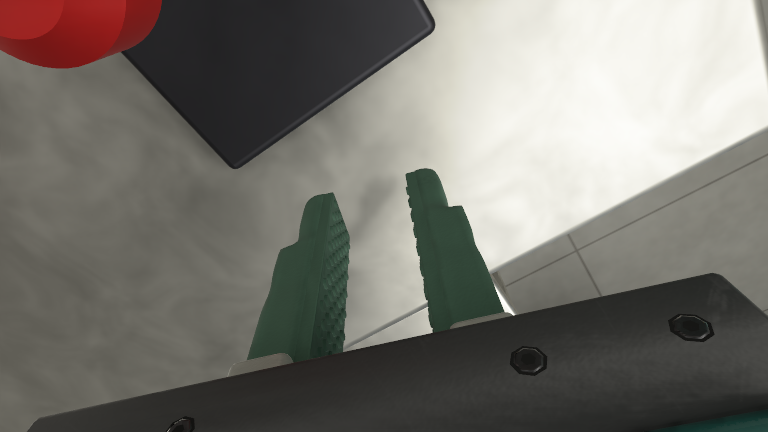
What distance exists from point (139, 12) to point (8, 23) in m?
0.02

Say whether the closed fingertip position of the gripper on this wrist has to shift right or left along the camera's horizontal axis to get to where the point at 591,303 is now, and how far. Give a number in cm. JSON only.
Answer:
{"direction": "right", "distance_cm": 3.3}

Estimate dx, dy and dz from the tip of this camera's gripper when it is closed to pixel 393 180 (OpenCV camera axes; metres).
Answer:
(0.009, -0.020, 0.128)

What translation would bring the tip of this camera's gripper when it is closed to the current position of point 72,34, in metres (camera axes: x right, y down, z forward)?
(-0.058, -0.032, -0.069)

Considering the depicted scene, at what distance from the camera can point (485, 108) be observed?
259mm

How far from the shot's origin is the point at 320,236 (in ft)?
0.41

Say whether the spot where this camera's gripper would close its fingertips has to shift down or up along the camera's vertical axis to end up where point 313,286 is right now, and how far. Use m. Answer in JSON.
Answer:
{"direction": "down", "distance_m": 0.021}

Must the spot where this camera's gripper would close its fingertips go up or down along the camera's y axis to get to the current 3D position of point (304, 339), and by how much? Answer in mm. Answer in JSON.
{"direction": "down", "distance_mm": 29}

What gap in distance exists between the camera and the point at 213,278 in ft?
1.04

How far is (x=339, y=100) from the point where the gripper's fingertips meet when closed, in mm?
122

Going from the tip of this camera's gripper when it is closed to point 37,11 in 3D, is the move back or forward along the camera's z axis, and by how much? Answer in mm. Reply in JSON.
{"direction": "back", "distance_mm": 73}

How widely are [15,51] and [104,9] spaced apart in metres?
0.02

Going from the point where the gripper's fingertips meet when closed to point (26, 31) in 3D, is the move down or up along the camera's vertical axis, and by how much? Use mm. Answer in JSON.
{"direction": "up", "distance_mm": 31}

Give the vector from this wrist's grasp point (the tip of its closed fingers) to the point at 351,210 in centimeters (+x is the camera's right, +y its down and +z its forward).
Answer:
(-1.9, 0.0, 13.9)

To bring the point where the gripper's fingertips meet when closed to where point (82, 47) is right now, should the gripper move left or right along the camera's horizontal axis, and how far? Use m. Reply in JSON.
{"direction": "left", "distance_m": 0.059}

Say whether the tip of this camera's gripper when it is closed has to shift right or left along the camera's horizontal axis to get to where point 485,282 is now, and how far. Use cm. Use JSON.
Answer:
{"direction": "right", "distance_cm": 2.4}

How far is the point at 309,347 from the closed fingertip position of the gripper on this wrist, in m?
0.07

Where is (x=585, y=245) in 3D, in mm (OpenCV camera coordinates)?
(587, 86, 1256)

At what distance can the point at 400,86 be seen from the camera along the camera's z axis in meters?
0.25

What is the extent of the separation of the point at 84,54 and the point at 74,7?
11mm
